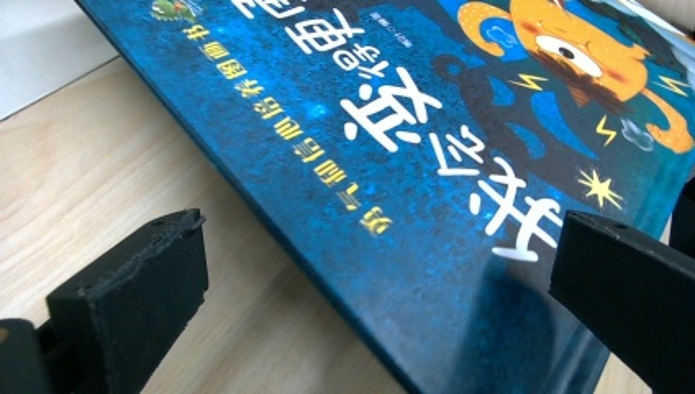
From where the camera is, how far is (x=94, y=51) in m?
0.152

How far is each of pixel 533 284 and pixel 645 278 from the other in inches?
1.22

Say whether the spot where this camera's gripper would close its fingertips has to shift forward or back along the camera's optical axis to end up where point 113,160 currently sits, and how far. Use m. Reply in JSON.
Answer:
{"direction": "forward", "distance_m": 0.019}

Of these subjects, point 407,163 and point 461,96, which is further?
point 461,96

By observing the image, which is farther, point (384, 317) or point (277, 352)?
point (277, 352)

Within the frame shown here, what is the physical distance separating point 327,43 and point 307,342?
0.364ft

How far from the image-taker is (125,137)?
0.138 meters

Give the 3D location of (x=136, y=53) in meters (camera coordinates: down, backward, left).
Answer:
(-0.044, -0.108, 0.065)

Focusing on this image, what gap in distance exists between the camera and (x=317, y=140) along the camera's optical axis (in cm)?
10.4

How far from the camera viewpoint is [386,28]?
6.22 inches

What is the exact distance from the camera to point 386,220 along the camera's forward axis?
3.74 inches

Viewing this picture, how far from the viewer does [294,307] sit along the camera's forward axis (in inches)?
4.91

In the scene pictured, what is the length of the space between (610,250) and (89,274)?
3.78 inches

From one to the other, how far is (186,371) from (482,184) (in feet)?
0.353

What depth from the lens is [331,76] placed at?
126 mm

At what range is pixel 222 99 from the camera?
10.5cm

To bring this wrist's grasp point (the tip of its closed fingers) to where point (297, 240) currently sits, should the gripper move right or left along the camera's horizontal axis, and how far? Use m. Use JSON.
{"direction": "left", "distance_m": 0.022}

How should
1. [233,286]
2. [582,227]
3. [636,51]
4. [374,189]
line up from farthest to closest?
[636,51]
[233,286]
[374,189]
[582,227]

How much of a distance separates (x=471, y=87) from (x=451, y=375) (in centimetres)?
11.1

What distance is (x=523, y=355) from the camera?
0.085 m

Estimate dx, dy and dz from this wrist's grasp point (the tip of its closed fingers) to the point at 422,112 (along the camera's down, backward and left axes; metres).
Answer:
(-0.038, -0.013, -0.017)

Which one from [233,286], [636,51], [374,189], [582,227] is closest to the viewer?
[582,227]

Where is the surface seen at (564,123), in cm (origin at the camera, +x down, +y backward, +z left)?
(-3.1, -14.8, -9.1)

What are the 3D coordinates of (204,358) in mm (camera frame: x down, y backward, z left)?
(50, -110, 45)

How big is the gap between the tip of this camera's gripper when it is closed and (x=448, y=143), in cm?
3.5

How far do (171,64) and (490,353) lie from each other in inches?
4.70
